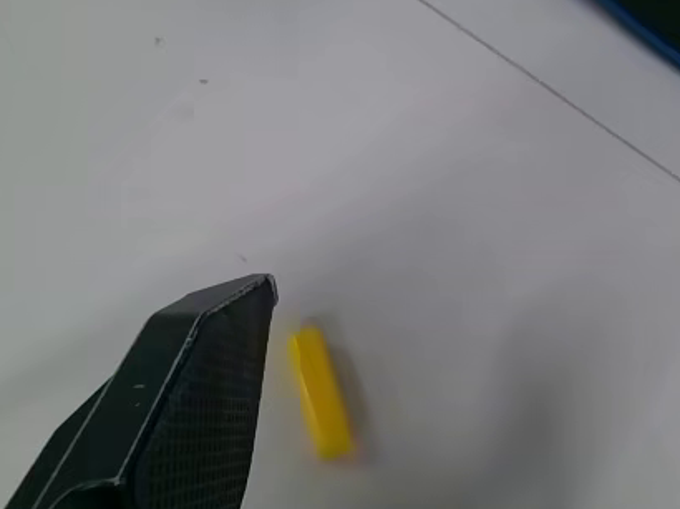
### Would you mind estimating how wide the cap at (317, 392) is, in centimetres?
1.2

